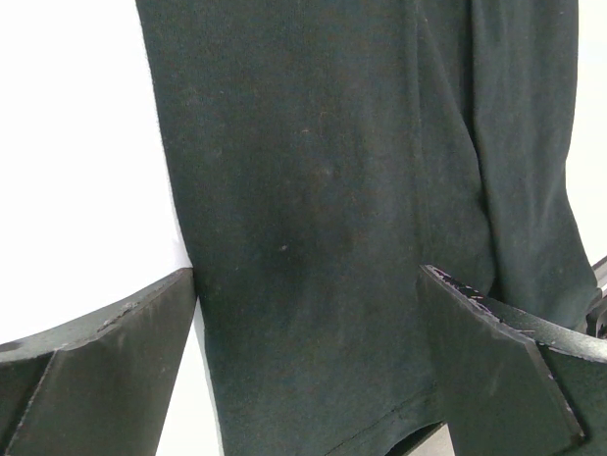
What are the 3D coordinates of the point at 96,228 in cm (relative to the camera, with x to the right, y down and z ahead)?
(-7.3, 0.0, 13.4)

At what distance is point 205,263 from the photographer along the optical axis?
0.15 meters

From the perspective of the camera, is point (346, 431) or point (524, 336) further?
point (346, 431)

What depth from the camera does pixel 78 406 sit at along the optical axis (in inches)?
2.96

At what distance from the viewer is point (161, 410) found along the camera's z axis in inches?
4.56

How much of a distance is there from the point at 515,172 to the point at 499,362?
19.9cm

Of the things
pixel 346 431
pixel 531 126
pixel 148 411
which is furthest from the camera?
pixel 531 126

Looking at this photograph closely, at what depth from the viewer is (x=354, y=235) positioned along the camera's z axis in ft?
0.63

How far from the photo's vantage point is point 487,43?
0.716ft

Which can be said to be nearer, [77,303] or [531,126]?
[77,303]

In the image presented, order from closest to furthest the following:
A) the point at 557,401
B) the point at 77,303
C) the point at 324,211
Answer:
the point at 557,401 → the point at 77,303 → the point at 324,211

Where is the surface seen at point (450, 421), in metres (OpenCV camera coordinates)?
(0.045, 0.059, 0.114)

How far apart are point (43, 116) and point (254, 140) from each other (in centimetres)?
7.2

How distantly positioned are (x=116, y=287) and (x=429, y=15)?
7.75 inches

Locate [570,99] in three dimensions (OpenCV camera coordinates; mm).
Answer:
(198, -95, 277)

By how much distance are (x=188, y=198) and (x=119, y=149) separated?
0.03 m

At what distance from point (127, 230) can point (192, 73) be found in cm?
6.2

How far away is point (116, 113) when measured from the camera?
0.432ft

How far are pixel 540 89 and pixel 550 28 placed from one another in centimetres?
4.0

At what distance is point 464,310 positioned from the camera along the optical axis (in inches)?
4.07

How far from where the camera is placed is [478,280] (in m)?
0.25

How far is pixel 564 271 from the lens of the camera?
28.6 cm

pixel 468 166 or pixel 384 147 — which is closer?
pixel 384 147
